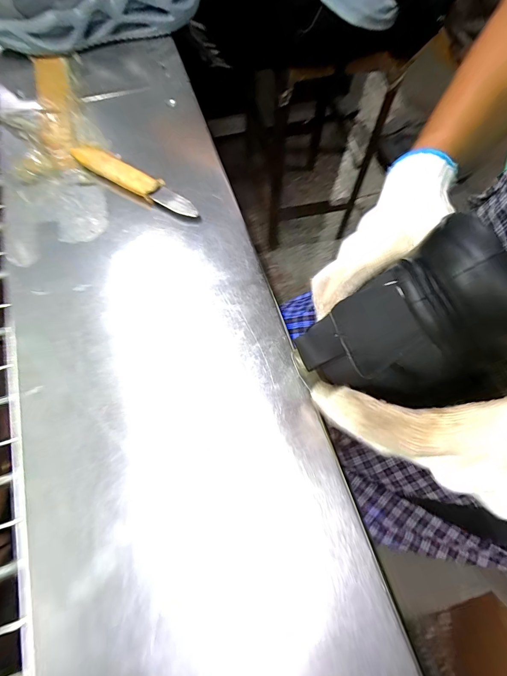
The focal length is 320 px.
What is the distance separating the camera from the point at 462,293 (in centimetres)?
18.9

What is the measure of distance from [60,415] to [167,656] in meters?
0.183

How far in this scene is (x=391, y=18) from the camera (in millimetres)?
553

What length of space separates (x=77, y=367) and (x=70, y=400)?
0.028 m

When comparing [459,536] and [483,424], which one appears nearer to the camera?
[483,424]

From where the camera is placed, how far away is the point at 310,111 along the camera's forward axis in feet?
4.290

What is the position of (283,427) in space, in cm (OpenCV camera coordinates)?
(2.4, 7.2, 26.2)

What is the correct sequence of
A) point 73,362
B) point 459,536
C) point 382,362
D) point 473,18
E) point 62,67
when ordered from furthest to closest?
point 473,18 > point 62,67 > point 459,536 > point 73,362 > point 382,362

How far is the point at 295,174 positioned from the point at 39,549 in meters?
1.373

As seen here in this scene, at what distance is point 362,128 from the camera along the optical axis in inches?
56.57

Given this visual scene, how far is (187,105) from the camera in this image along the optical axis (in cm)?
44.9

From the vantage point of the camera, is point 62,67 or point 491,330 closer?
point 491,330

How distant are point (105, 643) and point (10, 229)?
369mm

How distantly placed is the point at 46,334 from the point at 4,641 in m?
0.519

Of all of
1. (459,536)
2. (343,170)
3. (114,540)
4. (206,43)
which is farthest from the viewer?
(343,170)

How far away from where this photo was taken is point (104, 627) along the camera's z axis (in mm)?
215

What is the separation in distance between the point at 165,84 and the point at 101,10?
0.354ft

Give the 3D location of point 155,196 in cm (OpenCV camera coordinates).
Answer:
(-10.1, -14.6, 33.3)

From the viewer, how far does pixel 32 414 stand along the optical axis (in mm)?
263

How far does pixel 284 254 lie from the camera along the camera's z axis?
116.8 cm

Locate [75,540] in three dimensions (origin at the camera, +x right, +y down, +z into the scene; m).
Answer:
(-0.127, 0.145, 0.231)

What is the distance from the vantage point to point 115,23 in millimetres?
418
